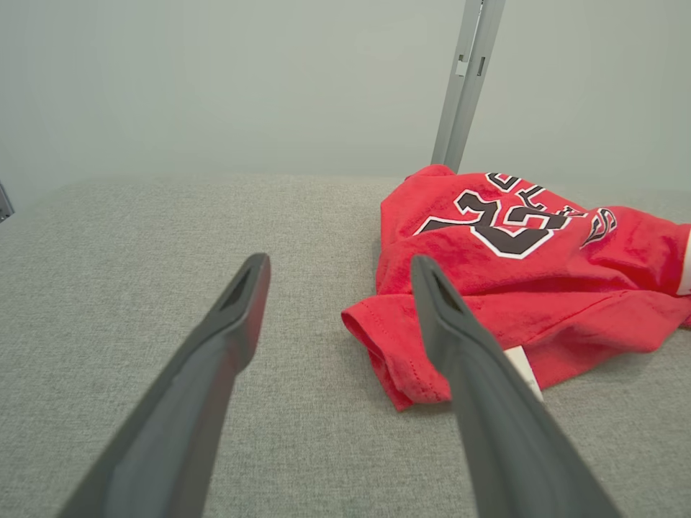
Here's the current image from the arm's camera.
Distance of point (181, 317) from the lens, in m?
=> 0.238 m.
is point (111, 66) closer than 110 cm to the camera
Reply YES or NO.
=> YES.
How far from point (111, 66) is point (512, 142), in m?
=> 0.839 m.
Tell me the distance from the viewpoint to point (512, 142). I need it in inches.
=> 31.3 in.
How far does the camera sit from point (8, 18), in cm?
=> 54.0 cm.
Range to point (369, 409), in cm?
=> 20.3 cm.
